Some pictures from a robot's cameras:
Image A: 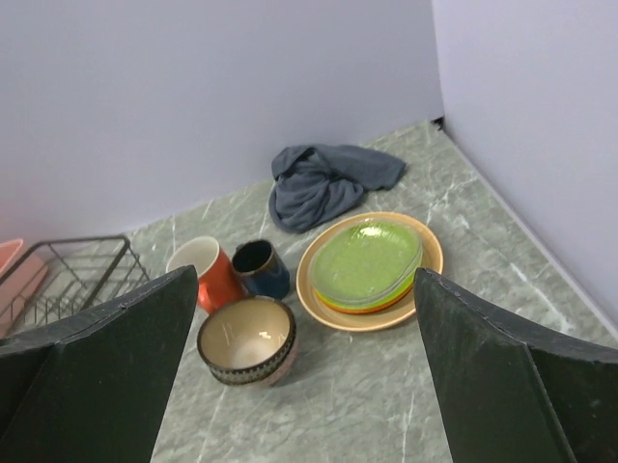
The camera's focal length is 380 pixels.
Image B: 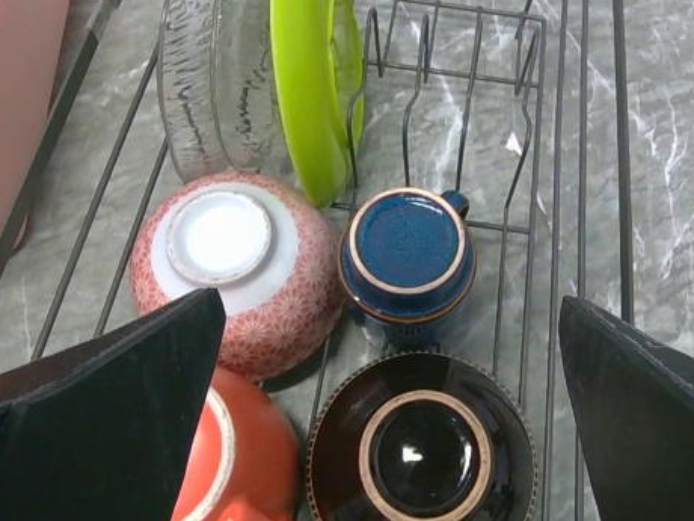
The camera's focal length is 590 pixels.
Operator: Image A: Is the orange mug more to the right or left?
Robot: left
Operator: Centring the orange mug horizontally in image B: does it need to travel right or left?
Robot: right
